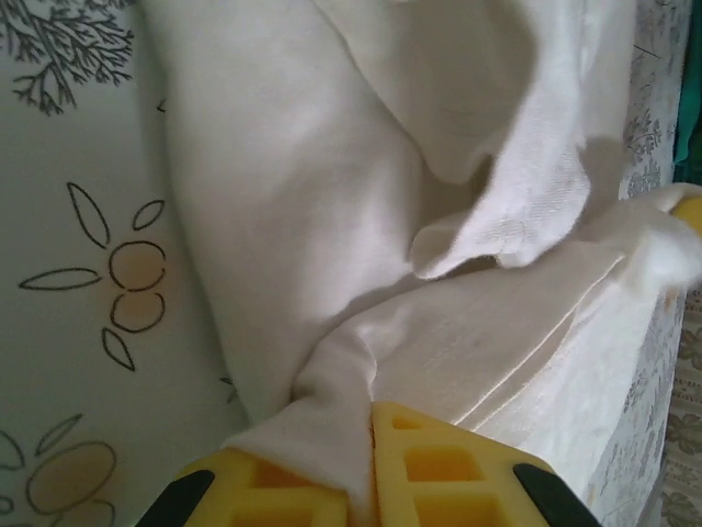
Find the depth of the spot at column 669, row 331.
approximately 50.6 centimetres
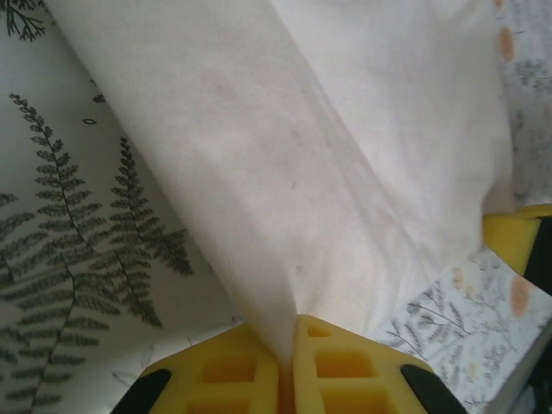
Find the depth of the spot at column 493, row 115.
approximately 24.9 centimetres
